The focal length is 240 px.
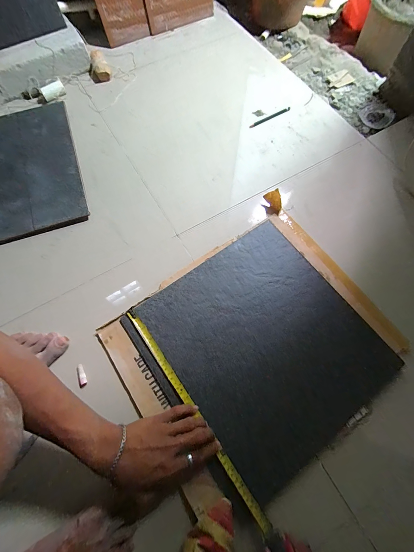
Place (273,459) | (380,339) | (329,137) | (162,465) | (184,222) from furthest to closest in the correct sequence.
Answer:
1. (329,137)
2. (184,222)
3. (380,339)
4. (273,459)
5. (162,465)

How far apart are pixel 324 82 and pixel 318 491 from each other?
113.0 centimetres

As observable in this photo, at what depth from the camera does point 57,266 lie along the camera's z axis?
562 millimetres

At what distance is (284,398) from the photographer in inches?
17.54

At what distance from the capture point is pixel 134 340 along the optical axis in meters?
0.49

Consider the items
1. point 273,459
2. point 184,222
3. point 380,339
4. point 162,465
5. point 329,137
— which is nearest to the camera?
point 162,465

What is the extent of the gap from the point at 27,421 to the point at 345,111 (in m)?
1.05

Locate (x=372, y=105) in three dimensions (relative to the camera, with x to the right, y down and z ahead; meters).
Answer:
(0.505, -0.521, 0.748)

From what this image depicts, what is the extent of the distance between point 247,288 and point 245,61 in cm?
78.2

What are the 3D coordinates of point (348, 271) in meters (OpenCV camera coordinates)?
(0.352, -0.011, 0.609)

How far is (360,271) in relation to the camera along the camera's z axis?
2.015 ft

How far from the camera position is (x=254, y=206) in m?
0.60

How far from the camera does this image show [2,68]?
2.277 feet

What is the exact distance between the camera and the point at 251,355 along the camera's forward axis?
47.0 centimetres

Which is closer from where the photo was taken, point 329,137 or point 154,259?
point 154,259

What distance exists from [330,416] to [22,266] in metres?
0.71

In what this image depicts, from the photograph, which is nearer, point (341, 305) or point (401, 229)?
point (341, 305)

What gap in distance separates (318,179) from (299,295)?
0.33 m

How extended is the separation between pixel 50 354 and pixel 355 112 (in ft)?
3.40

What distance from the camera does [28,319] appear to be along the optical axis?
51.3cm

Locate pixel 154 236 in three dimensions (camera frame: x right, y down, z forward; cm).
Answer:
(-12.6, -9.4, 58.6)

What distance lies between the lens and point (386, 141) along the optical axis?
0.68m
